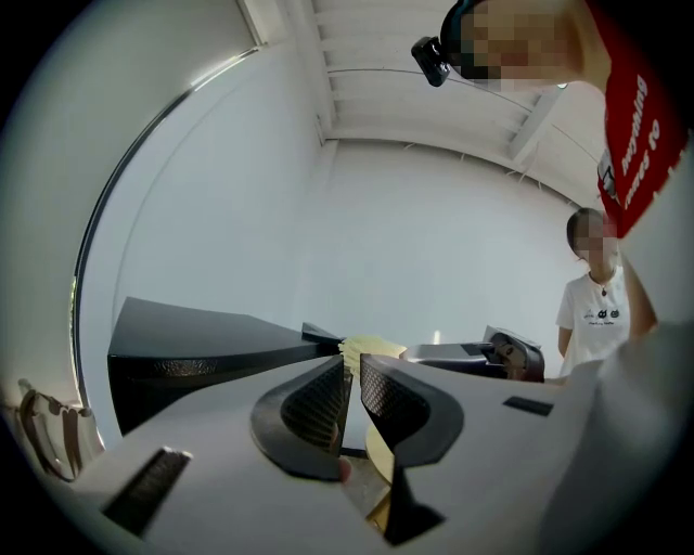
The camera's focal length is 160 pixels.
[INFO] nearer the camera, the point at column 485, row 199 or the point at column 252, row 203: the point at column 252, row 203
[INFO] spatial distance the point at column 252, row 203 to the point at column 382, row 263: 853 millimetres
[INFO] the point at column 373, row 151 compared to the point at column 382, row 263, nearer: the point at column 382, row 263
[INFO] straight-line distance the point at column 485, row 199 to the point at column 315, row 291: 1622 millimetres
